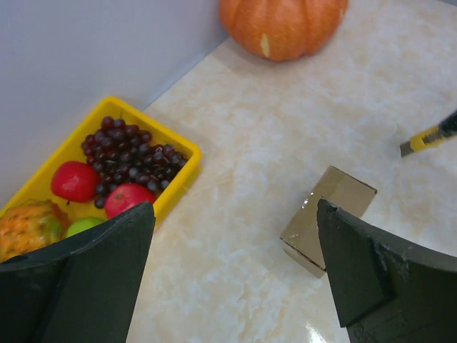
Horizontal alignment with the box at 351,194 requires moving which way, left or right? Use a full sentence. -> To grasp the box at 351,194, the jaws have to slide right.
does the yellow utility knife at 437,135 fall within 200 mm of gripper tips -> No.
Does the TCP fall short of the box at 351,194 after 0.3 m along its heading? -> No.
